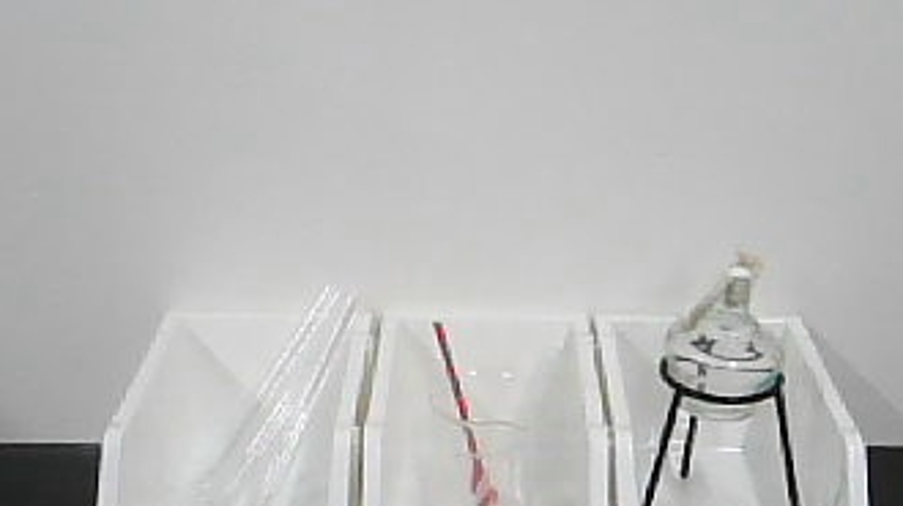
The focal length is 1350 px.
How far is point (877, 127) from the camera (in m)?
0.947
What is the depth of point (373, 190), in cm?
97.1
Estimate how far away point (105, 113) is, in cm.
94.4
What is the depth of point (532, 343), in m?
1.008
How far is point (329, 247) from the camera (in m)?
0.990
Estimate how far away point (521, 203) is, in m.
0.976
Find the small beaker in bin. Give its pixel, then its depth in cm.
(455, 501), 96.7 cm
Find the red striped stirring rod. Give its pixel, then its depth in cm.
(488, 496), 95.9 cm
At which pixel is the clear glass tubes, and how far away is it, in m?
(288, 414), 0.996 m
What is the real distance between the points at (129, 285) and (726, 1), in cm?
47.5
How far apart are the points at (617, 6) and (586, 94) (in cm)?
6.2
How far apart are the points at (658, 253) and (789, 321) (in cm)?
11.2
